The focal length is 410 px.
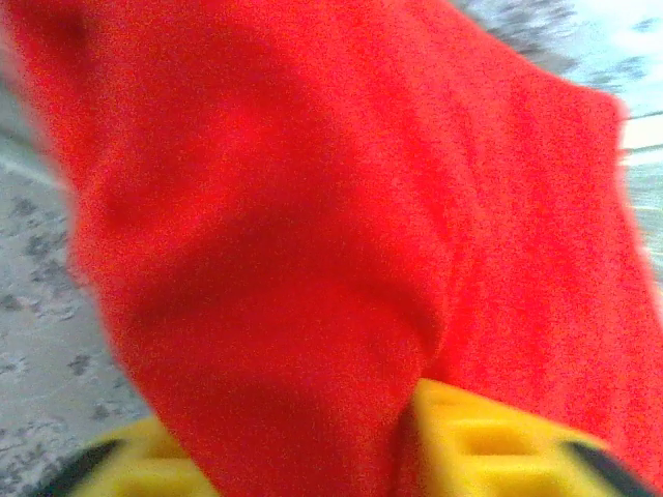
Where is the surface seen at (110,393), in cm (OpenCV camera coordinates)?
(-14.3, 9.1, 25.4)

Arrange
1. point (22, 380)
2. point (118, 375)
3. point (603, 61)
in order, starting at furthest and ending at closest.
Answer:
point (118, 375) > point (603, 61) > point (22, 380)

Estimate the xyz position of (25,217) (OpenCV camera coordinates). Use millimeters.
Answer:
(-167, -17, 215)

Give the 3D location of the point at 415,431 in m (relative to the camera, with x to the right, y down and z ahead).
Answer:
(0.014, 0.033, 0.073)

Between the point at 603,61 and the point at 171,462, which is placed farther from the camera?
the point at 603,61

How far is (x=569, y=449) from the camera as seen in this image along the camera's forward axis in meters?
0.06

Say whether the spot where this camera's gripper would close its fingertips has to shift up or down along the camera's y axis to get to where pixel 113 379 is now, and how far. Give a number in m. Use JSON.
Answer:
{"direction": "down", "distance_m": 0.048}

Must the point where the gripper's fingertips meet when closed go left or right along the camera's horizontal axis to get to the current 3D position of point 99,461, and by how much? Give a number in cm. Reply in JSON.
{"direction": "left", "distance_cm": 3.6}

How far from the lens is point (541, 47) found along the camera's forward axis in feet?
0.69

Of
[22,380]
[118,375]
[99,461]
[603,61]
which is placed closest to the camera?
[99,461]

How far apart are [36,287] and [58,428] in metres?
0.08

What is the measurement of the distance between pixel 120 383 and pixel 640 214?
1.145ft

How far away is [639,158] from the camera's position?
260mm

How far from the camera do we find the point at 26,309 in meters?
0.21

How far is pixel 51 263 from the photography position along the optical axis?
22.7cm

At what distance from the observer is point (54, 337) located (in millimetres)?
222

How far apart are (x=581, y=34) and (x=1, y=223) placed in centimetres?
30.9

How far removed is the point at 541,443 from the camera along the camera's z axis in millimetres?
63

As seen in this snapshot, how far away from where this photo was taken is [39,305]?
0.709 ft

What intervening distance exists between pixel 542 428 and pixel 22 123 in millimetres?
255

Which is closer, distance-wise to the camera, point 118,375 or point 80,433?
point 80,433

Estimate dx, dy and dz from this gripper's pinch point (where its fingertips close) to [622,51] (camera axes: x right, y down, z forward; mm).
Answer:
(153, -142, 125)

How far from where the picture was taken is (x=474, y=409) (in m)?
0.07

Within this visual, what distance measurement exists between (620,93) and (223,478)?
0.30 meters

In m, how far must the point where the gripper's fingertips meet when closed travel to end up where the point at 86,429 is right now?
0.21
